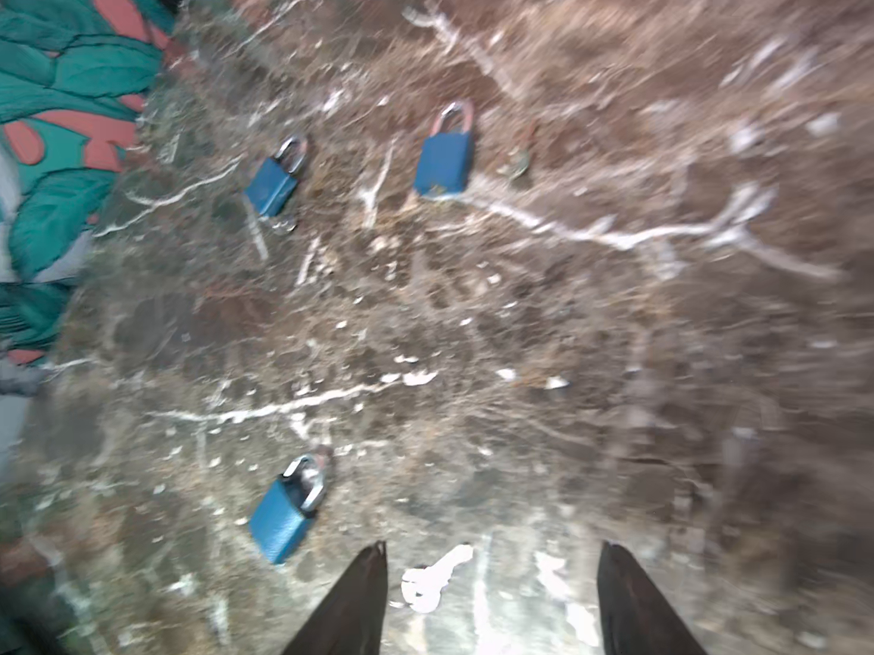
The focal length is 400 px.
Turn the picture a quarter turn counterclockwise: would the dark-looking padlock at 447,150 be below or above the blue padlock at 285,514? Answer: above
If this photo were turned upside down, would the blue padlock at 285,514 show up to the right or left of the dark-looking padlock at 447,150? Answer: right
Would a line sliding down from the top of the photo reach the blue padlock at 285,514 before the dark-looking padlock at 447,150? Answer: no
